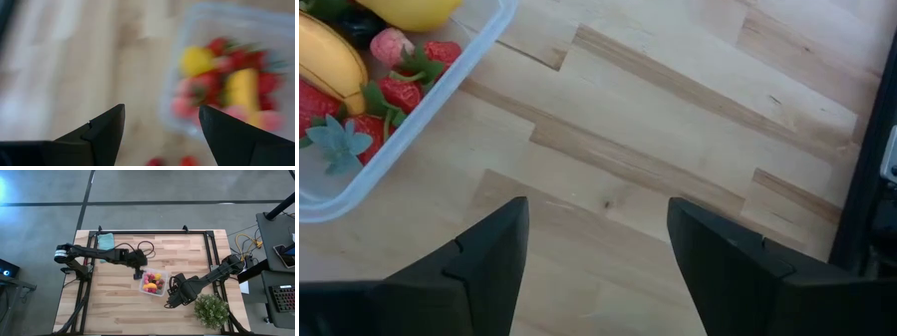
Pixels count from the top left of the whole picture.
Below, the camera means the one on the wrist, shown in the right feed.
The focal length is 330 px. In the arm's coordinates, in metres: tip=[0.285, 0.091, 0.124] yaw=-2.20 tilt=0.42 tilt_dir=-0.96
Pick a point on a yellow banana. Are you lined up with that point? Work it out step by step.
Yellow banana: at (309, 51)
Going straight down, the gripper lands at: (565, 188)
Gap right in the image ≈ -0.153 m
Gap up in the image ≈ 0.081 m
Image right, in the arm's axes = (cos(yaw), sin(yaw)) = (cos(-2.20), sin(-2.20)) = (-0.589, -0.808)
Image up, in the arm's axes = (-sin(yaw), cos(yaw)) = (0.808, -0.589)
Move = gap right × image right + gap up × image up = -0.153 × (-0.589, -0.808) + 0.081 × (0.808, -0.589) = (0.156, 0.076) m
New position = tip + move = (0.285, 0.091) + (0.156, 0.076) = (0.441, 0.167) m
Length of the move = √(0.156² + 0.076²) = 0.174 m
Lined up (within 0.02 m)? 0.174 ≥ 0.02, so no
